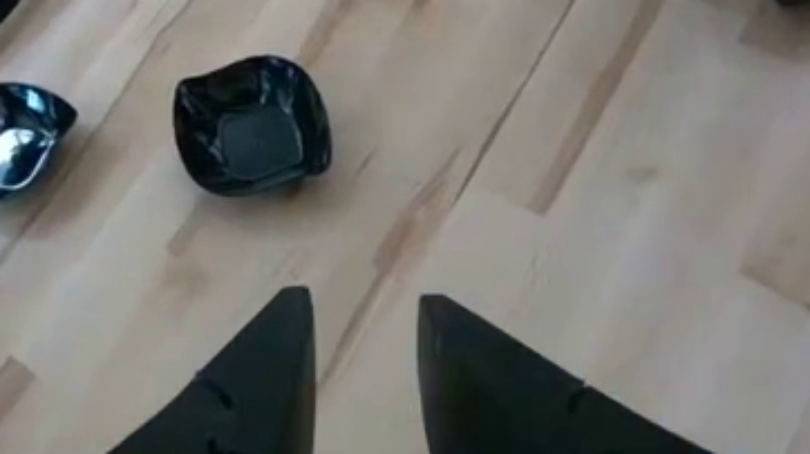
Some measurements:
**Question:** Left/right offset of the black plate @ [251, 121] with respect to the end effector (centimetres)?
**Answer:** Left 4.3 cm

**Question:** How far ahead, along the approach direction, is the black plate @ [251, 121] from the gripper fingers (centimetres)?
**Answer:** About 31.2 cm

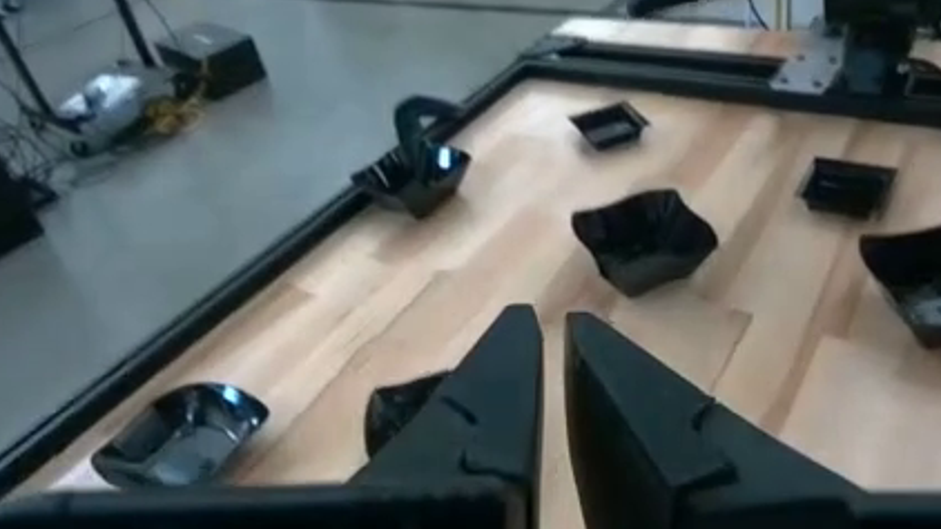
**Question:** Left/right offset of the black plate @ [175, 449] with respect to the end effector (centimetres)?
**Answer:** Left 20.8 cm

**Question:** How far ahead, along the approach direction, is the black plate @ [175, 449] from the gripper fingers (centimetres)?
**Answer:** About 27.4 cm

